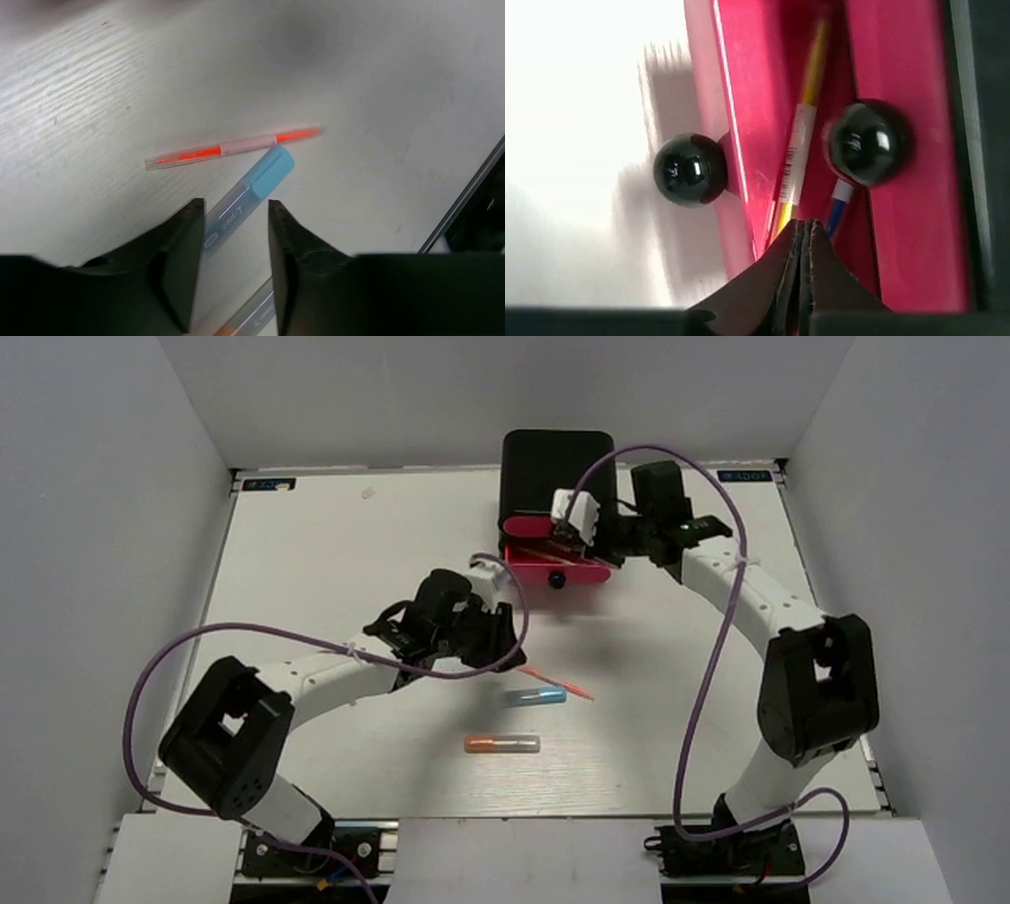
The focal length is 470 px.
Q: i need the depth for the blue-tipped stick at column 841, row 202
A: 9 inches
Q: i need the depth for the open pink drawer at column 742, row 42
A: 9 inches
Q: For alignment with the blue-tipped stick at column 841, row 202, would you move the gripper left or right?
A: right
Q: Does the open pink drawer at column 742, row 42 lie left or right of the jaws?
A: left
